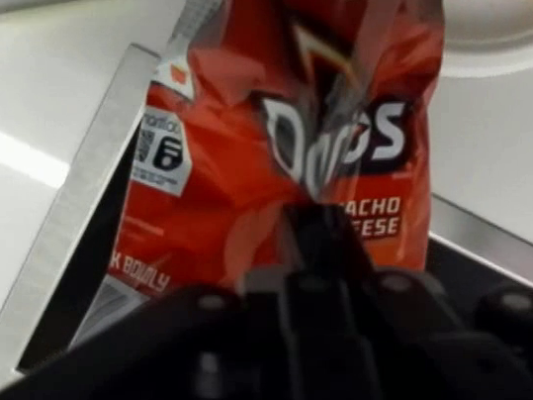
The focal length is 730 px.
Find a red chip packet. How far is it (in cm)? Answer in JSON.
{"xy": [284, 120], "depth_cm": 15.8}
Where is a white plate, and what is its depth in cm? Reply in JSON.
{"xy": [512, 31], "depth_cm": 28.6}
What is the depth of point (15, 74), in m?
0.31
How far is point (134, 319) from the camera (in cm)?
11.3
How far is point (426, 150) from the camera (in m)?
0.17
